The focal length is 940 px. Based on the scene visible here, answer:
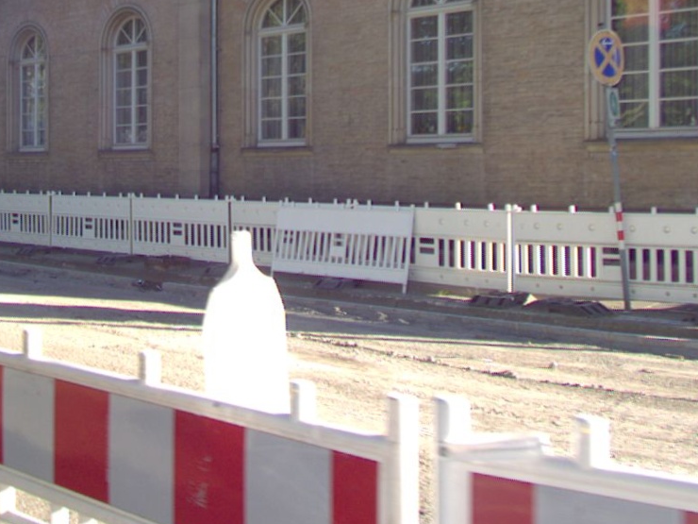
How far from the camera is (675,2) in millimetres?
13407

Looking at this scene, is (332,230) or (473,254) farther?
(473,254)

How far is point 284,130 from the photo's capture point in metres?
16.6

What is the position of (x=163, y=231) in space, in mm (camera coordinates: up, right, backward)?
(515, -3468, -17590)

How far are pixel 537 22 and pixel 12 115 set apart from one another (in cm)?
1202

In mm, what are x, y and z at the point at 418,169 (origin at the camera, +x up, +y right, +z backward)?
(1392, 1019, -14995)

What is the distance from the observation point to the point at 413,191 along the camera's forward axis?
15074 mm

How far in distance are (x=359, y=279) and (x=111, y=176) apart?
781 cm

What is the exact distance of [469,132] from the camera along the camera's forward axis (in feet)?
48.8

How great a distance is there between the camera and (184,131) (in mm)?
17085

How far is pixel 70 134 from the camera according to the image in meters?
19.1

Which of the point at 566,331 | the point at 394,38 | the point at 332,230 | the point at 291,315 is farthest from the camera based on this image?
the point at 394,38

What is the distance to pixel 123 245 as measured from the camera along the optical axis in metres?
15.4

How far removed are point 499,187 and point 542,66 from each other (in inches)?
69.2

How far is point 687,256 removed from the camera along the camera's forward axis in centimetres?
1089

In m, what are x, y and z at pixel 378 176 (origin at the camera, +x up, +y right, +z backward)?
(1.34, 0.44, -15.39)

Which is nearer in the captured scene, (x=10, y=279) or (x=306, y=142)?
(x=10, y=279)

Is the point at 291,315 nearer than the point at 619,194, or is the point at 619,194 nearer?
the point at 291,315

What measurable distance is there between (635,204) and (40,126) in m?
12.6

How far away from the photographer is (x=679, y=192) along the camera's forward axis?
1305 centimetres

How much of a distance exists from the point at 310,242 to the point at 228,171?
4467mm

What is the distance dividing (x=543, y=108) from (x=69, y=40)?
10.1m

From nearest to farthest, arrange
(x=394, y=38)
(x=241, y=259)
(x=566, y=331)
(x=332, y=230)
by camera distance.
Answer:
(x=566, y=331), (x=332, y=230), (x=394, y=38), (x=241, y=259)
